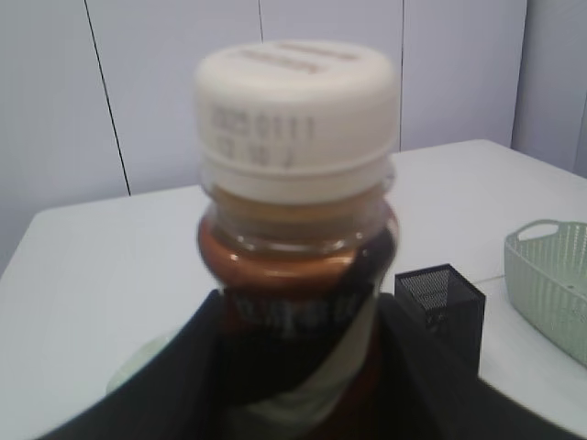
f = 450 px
Question: Tell which is farther away: the point at [108, 366] or the point at [147, 125].
Answer: The point at [147, 125].

Question: Tell which is farther away: the point at [145, 49] or the point at [561, 58].
Answer: The point at [561, 58].

Question: Tell which is farther away: the point at [437, 318] or the point at [80, 140].
Answer: The point at [80, 140].

Question: Where along the depth axis is the point at [110, 20], counting from the camera, in centimetres? Roughly is fine. Write numbers in words.
Answer: One hundred centimetres.

